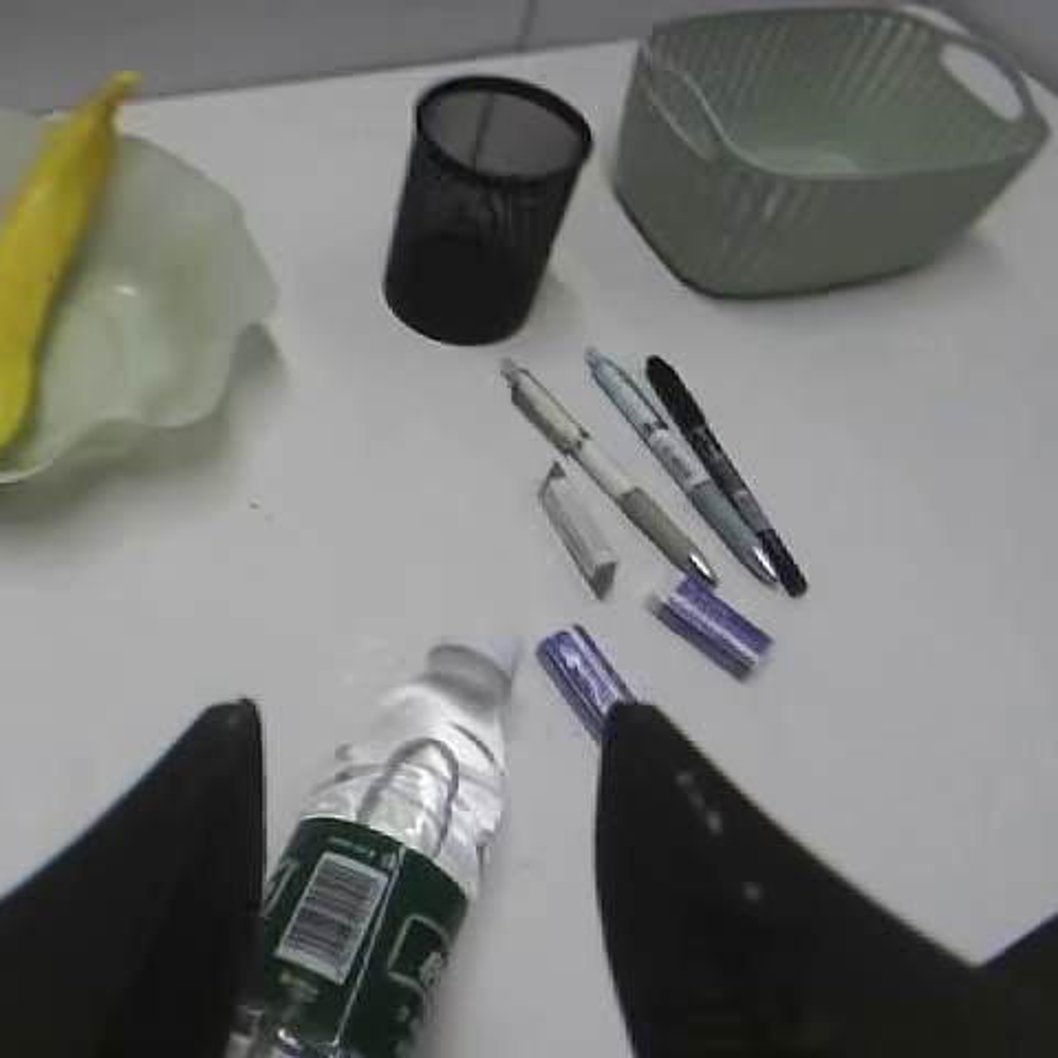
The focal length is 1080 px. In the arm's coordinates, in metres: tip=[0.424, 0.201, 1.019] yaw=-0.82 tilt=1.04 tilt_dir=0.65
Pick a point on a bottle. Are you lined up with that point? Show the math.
Bottle: at (373, 882)
Where the gripper would land if lowered vertically: below the picture
Error right in the picture ≈ 0.021 m
Error up in the picture ≈ 0.055 m
Picture right, in the arm's axes = (cos(yaw), sin(yaw)) = (cos(-0.82), sin(-0.82)) = (0.682, -0.731)
Picture up, in the arm's axes = (-sin(yaw), cos(yaw)) = (0.731, 0.682)
Move = error right · picture right + error up · picture up = 0.021 · (0.682, -0.731) + 0.055 · (0.731, 0.682) = (0.055, 0.022) m
Target = tip + move = (0.424, 0.201) + (0.055, 0.022) = (0.479, 0.223) m
Distance to move = √(0.055² + 0.022²) = 0.059 m
Lined up (within 0.02 m)? 0.059 ≥ 0.02, so no
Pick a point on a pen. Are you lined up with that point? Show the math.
Pen: at (534, 402)
Where the gripper would land if lowered vertically: below the picture
Error right in the picture ≈ 0.099 m
Error up in the picture ≈ 0.301 m
Picture right, in the arm's axes = (cos(yaw), sin(yaw)) = (cos(-0.82), sin(-0.82)) = (0.682, -0.731)
Picture up, in the arm's axes = (-sin(yaw), cos(yaw)) = (0.731, 0.682)
Move = error right · picture right + error up · picture up = 0.099 · (0.682, -0.731) + 0.301 · (0.731, 0.682) = (0.288, 0.133) m
Target = tip + move = (0.424, 0.201) + (0.288, 0.133) = (0.712, 0.334) m
Distance to move = √(0.288² + 0.133²) = 0.317 m
Lined up (within 0.02 m)? 0.317 ≥ 0.02, so no
